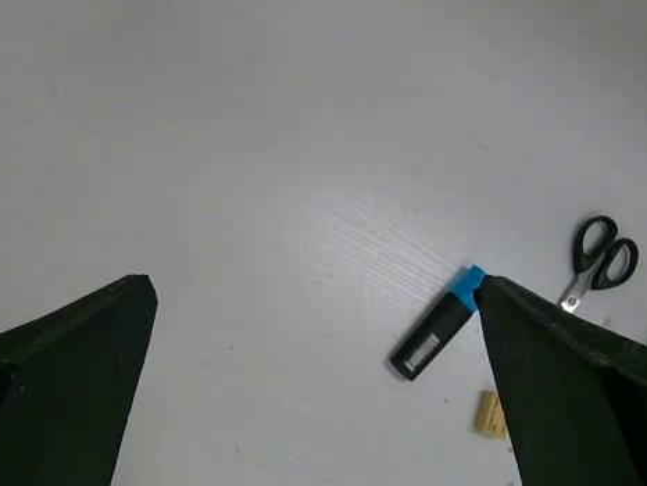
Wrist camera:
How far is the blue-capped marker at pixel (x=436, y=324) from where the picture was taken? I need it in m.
0.418m
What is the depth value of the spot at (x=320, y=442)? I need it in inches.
15.6in
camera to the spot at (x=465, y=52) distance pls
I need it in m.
0.473m
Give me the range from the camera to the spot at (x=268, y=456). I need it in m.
0.386m
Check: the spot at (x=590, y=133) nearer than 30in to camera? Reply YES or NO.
YES
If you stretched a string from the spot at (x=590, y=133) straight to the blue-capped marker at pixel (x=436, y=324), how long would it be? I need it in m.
0.246m
